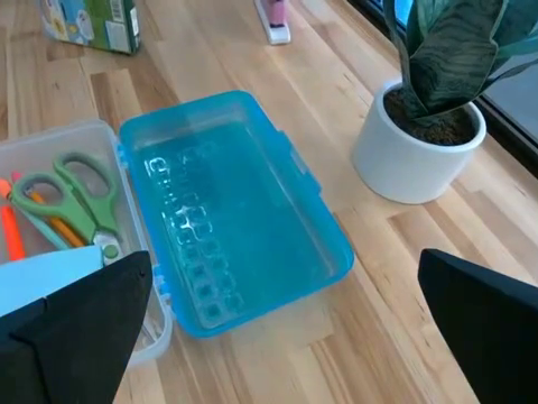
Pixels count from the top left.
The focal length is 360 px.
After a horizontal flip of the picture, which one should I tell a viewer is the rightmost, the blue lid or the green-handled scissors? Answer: the green-handled scissors
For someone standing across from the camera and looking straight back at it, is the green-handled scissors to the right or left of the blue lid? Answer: right
